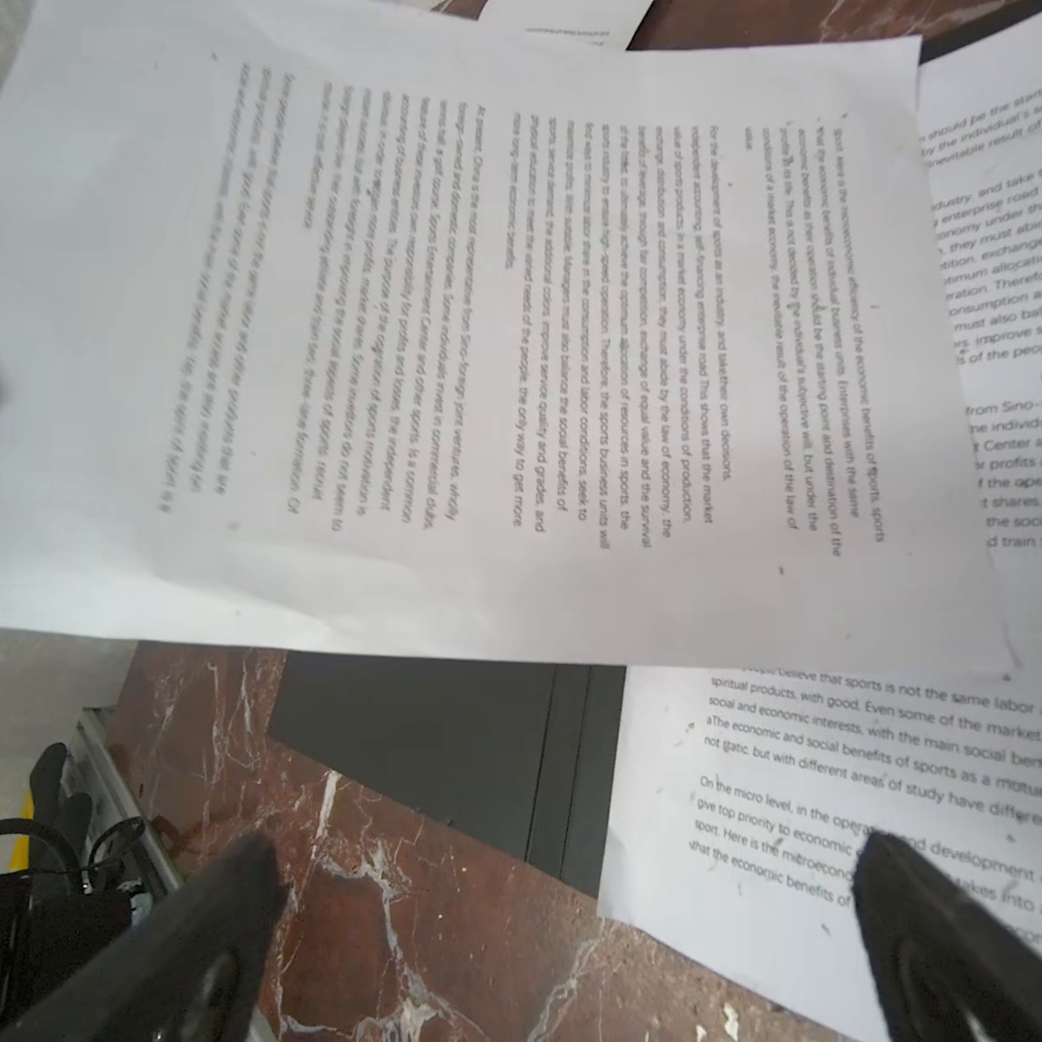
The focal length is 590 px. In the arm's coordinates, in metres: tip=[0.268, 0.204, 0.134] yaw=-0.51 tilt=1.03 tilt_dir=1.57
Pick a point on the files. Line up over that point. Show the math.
Files: pixel (1011, 794)
Spot straight below the gripper: (801, 818)
Error right in the picture ≈ 0.056 m
Error up in the picture ≈ 0.007 m
Picture right, in the arm's axes = (cos(yaw), sin(yaw)) = (cos(-0.51), sin(-0.51)) = (0.873, -0.488)
Picture up, in the arm's axes = (-sin(yaw), cos(yaw)) = (0.488, 0.873)
Move = error right · picture right + error up · picture up = 0.056 · (0.873, -0.488) + 0.007 · (0.488, 0.873) = (0.052, -0.021) m
Target = tip + move = (0.268, 0.204) + (0.052, -0.021) = (0.320, 0.183) m
Length of the move = √(0.052² + (-0.021)²) = 0.056 m
Lined up before moving (within 0.02 m)? 0.056 ≥ 0.02, so no
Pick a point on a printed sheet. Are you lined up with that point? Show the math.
Printed sheet: pixel (425, 361)
Spot straight below the gripper: (801, 818)
Error right in the picture ≈ -0.055 m
Error up in the picture ≈ 0.121 m
Picture right, in the arm's axes = (cos(yaw), sin(yaw)) = (cos(-0.51), sin(-0.51)) = (0.873, -0.488)
Picture up, in the arm's axes = (-sin(yaw), cos(yaw)) = (0.488, 0.873)
Move = error right · picture right + error up · picture up = -0.055 · (0.873, -0.488) + 0.121 · (0.488, 0.873) = (0.011, 0.132) m
Target = tip + move = (0.268, 0.204) + (0.011, 0.132) = (0.279, 0.336) m
Length of the move = √(0.011² + 0.132²) = 0.132 m
Lined up (within 0.02 m)? 0.132 ≥ 0.02, so no
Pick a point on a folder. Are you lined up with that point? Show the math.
Folder: pixel (452, 748)
Spot straight below the gripper: (801, 818)
Error right in the picture ≈ -0.161 m
Error up in the picture ≈ 0.024 m
Picture right, in the arm's axes = (cos(yaw), sin(yaw)) = (cos(-0.51), sin(-0.51)) = (0.873, -0.488)
Picture up, in the arm's axes = (-sin(yaw), cos(yaw)) = (0.488, 0.873)
Move = error right · picture right + error up · picture up = -0.161 · (0.873, -0.488) + 0.024 · (0.488, 0.873) = (-0.129, 0.100) m
Target = tip + move = (0.268, 0.204) + (-0.129, 0.100) = (0.139, 0.304) m
Length of the move = √((-0.129)² + 0.100²) = 0.163 m
Lined up (within 0.02 m)? 0.163 ≥ 0.02, so no
